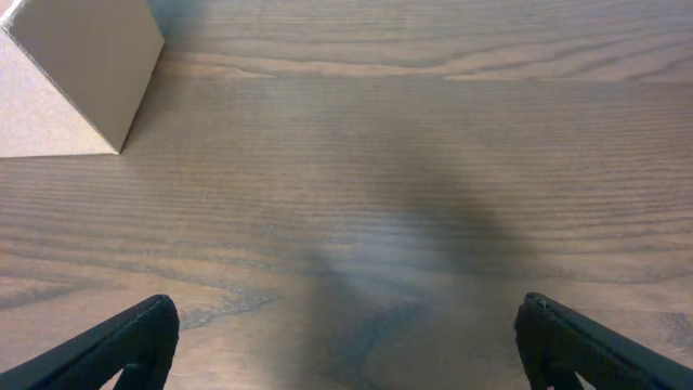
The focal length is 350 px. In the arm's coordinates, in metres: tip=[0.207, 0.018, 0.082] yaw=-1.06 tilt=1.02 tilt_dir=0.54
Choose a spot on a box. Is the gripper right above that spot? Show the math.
Box: at (80, 44)
Going straight down, the gripper lands at: (350, 370)
Gap right in the picture ~ -0.164 m
Gap up in the picture ~ 0.168 m
Picture right, in the arm's axes = (cos(yaw), sin(yaw)) = (cos(-1.06), sin(-1.06)) = (0.489, -0.872)
Picture up, in the arm's axes = (-sin(yaw), cos(yaw)) = (0.872, 0.489)
Move = gap right * picture right + gap up * picture up = -0.164 * (0.489, -0.872) + 0.168 * (0.872, 0.489) = (0.066, 0.225) m
Target = tip + move = (0.207, 0.018) + (0.066, 0.225) = (0.273, 0.243) m
Distance to move = sqrt(0.066**2 + 0.225**2) = 0.234 m
Lined up (within 0.02 m)? 0.234 >= 0.02, so no
